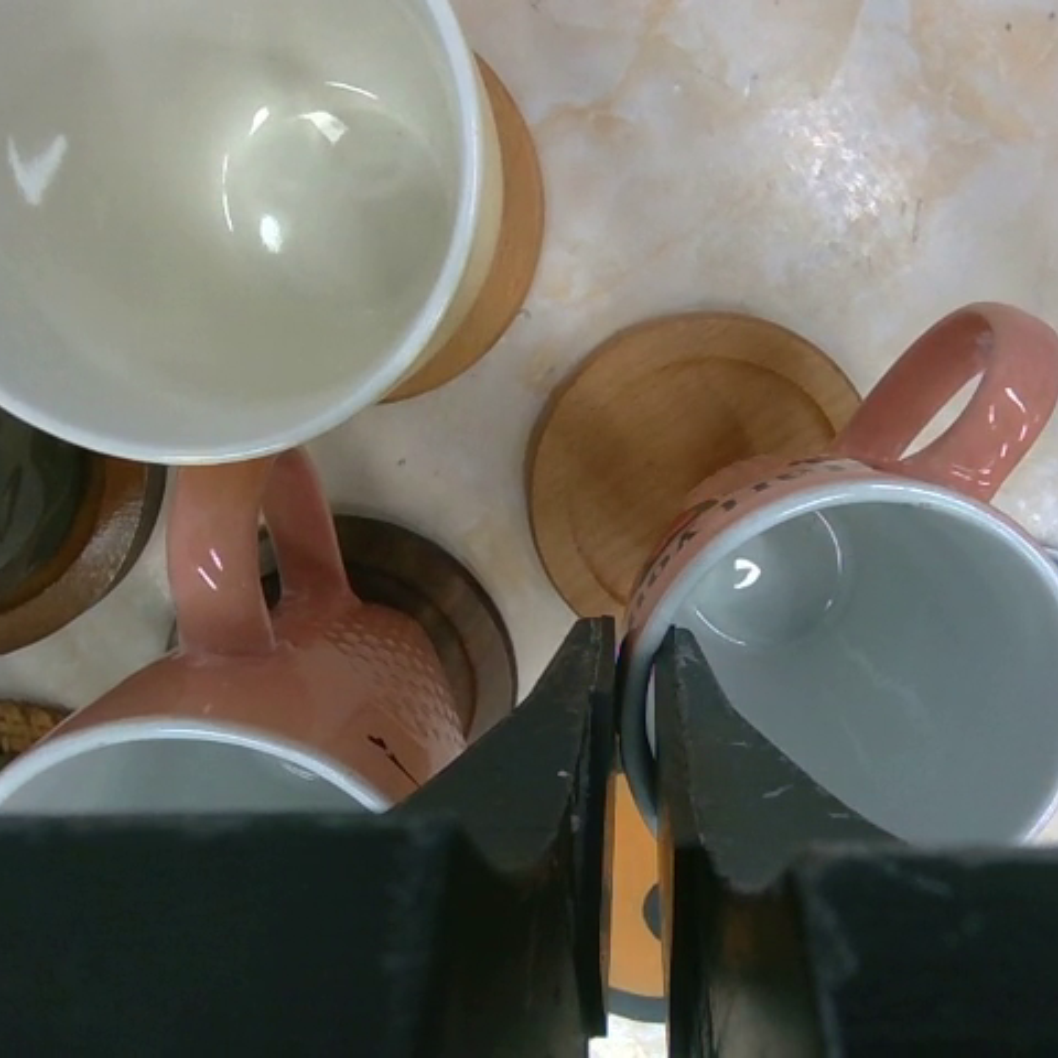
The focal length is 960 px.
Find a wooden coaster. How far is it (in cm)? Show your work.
Location: (704, 391)
Opposite edges: (536, 539), (791, 332)
Apparent size = √((791 − 536)² + (539 − 332)²) = 328 px
Actual size ≈ 8.0 cm
Depth = focal length × actual size / apparent size = 960 × 8.0 / 328 = 23.4 cm
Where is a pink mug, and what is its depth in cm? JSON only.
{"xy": [296, 717], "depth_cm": 14.4}
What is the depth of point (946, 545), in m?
0.15
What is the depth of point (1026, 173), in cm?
23.0
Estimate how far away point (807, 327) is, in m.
0.24
